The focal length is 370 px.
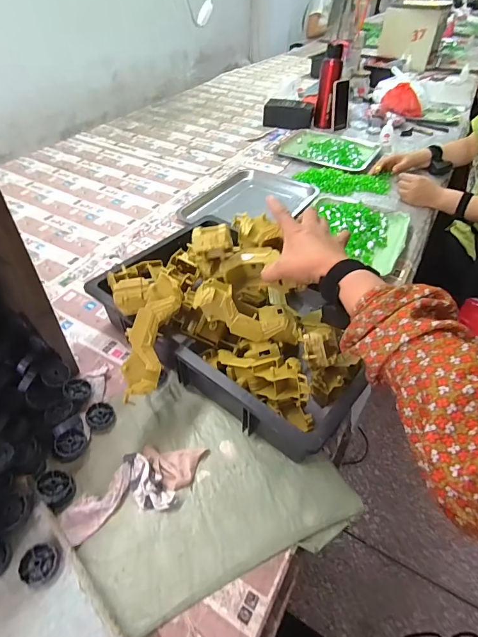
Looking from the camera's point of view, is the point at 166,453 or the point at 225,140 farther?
the point at 225,140

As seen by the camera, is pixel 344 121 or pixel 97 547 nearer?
pixel 97 547

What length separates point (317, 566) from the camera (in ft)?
3.312

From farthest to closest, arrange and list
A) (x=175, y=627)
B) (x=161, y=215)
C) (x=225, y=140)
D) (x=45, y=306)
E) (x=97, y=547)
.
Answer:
(x=225, y=140) → (x=161, y=215) → (x=45, y=306) → (x=97, y=547) → (x=175, y=627)

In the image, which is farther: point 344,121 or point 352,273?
point 344,121

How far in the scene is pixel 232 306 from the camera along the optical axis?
20.13 inches

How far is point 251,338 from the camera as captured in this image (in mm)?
529

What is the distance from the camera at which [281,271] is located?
1.584 ft

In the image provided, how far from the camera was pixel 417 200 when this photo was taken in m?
0.946

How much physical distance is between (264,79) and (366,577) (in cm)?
209.4

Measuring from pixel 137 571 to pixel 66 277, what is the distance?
1.871ft

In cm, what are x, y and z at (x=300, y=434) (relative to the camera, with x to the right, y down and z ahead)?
(7.0, 13.2, 41.8)

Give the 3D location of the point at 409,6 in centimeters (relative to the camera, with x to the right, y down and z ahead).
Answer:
(82.8, -151.8, 181.2)

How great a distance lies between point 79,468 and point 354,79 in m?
1.654

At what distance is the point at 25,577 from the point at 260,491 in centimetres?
27.4

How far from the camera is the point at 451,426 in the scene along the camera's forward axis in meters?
0.290

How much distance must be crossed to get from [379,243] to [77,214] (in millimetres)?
744

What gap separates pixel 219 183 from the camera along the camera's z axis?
1.064m

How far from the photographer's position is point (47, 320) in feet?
1.677

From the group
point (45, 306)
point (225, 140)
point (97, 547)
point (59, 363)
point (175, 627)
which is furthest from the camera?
point (225, 140)

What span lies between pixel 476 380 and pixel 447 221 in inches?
36.16

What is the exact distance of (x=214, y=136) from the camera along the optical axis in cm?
130.6

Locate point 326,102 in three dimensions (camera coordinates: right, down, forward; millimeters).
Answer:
(312, -776, 1330)
